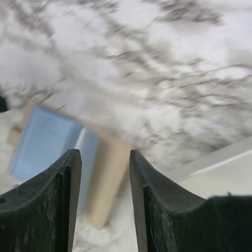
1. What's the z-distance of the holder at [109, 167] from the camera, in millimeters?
273 mm.
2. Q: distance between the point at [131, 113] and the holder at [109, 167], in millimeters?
68 mm.
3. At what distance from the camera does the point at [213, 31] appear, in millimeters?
270 mm.
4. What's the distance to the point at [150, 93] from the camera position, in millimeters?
285 mm.
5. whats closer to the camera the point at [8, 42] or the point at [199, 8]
The point at [199, 8].
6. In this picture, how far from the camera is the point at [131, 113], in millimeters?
290 mm.
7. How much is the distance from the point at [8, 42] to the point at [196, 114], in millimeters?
270 mm.
